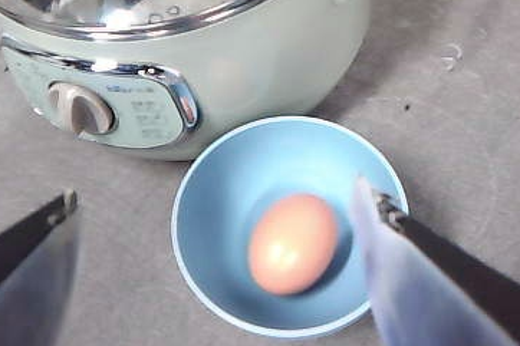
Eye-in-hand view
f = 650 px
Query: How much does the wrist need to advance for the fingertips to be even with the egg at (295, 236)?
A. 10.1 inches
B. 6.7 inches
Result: B. 6.7 inches
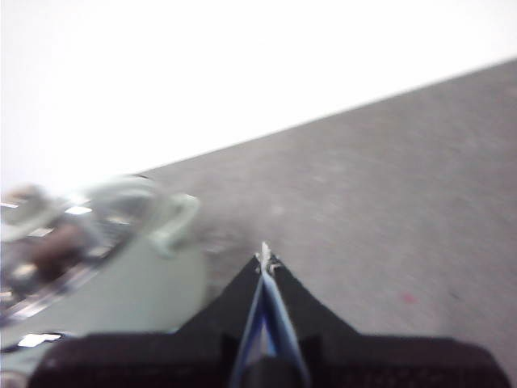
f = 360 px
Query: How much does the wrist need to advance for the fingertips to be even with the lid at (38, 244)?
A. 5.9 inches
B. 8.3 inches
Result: B. 8.3 inches
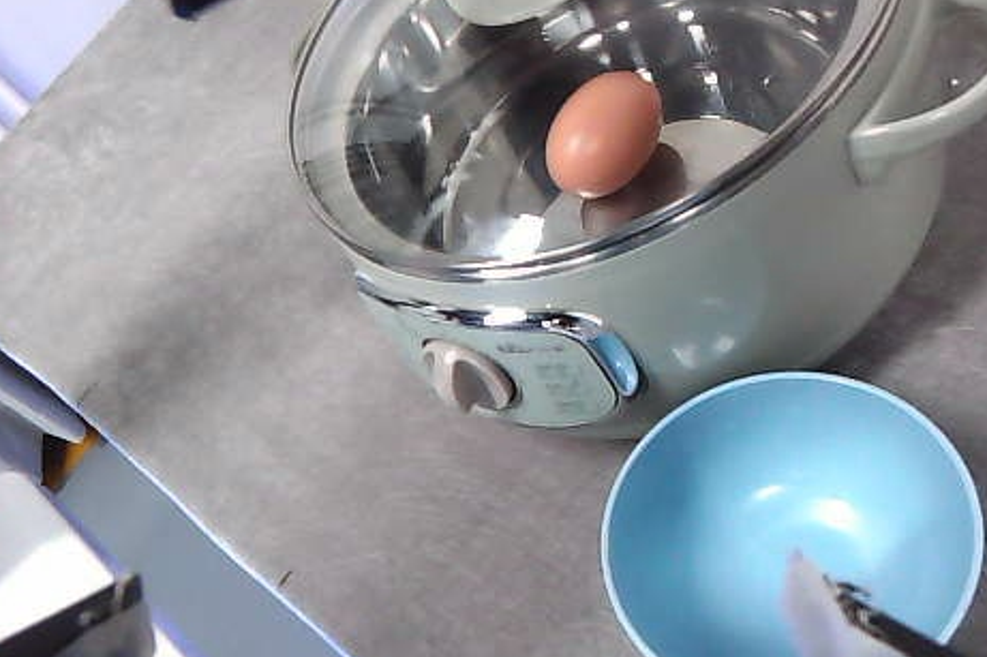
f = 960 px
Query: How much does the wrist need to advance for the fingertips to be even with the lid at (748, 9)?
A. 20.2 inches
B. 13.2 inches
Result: B. 13.2 inches
